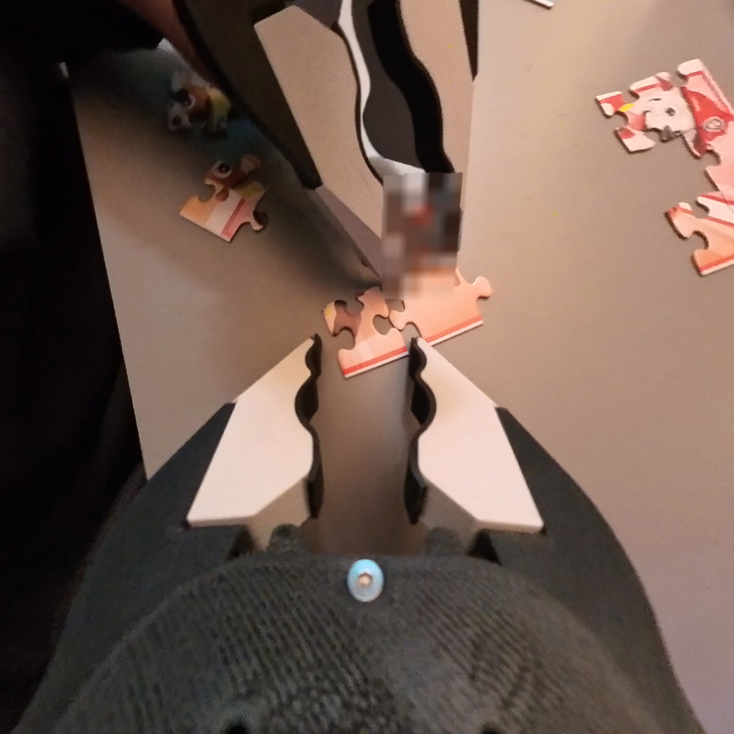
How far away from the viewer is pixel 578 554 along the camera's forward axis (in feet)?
0.187

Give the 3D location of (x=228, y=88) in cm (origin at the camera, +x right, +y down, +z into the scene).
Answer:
(-4.0, -7.9, 8.8)

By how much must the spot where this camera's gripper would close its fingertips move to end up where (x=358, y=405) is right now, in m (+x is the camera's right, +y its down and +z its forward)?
(-0.004, 0.033, -0.001)

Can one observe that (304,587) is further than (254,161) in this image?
No

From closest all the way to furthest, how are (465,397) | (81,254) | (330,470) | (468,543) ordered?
1. (468,543)
2. (465,397)
3. (330,470)
4. (81,254)

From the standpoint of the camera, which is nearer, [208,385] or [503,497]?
[503,497]

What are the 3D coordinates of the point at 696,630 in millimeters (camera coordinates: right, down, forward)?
(144, 115, 135)

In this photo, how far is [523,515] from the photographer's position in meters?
0.063

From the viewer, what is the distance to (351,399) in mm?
152

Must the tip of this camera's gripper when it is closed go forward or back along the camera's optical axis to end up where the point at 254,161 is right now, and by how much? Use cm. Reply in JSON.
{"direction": "forward", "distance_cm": 1.9}

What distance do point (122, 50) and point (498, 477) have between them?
0.975 ft

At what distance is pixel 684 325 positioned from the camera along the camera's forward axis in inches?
6.13

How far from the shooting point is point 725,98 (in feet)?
0.577

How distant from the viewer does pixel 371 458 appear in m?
0.147

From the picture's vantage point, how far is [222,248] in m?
0.164

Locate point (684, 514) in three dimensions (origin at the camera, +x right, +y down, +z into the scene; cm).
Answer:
(14.6, 6.8, 14.2)

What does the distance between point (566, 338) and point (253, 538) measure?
0.162 m

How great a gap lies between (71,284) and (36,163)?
6.1 cm

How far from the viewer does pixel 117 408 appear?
0.626ft

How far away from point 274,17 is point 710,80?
0.253 meters

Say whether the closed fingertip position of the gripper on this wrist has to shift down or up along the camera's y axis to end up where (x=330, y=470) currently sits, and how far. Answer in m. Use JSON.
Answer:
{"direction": "down", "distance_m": 0.064}

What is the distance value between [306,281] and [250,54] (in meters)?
0.088

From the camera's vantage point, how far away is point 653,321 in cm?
15.6

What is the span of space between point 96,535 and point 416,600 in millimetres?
250

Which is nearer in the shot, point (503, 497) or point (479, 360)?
point (503, 497)

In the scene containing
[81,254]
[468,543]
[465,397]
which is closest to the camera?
[468,543]

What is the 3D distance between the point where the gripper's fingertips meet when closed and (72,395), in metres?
0.167
